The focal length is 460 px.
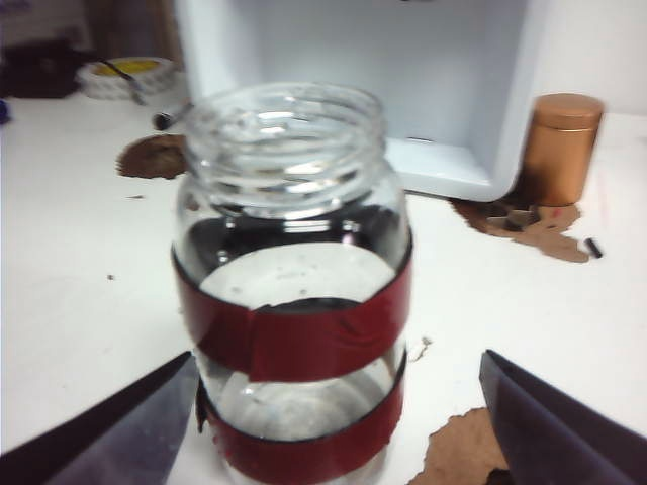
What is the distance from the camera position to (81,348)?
0.219 metres

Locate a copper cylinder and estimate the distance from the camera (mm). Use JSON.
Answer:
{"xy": [560, 148], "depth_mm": 305}

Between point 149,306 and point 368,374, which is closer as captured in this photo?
point 368,374

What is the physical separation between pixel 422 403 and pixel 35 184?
0.346m

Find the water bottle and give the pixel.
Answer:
(293, 293)

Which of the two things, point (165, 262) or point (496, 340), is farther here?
point (165, 262)

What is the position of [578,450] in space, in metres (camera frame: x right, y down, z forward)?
(0.037, 0.031, 0.069)

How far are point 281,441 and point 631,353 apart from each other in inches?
7.10

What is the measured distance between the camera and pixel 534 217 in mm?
317

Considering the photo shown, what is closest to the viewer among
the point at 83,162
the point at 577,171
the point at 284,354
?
the point at 284,354

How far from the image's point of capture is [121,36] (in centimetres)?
186.4

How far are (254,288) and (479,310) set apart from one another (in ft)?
0.565

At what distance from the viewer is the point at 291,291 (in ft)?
0.319

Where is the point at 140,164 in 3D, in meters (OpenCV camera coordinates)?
(-0.164, -0.067, 0.400)

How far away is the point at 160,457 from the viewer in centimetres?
9.2

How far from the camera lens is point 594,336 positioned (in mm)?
223

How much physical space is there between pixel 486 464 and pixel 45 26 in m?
1.966

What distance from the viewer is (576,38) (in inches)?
17.96

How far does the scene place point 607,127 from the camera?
443 millimetres
